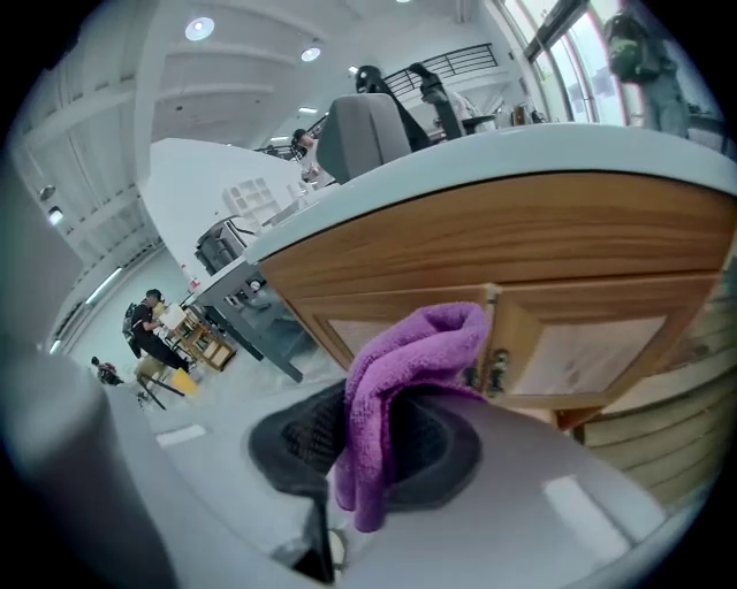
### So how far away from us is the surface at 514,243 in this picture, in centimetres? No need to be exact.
9 cm, roughly.

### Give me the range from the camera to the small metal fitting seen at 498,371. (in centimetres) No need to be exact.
18 cm.

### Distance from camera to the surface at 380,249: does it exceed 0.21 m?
no

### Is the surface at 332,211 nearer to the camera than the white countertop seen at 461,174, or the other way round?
It's the white countertop seen at 461,174.

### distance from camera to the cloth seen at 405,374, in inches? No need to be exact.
Estimated at 3 in.

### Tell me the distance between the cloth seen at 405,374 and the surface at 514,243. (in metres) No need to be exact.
About 0.11 m.

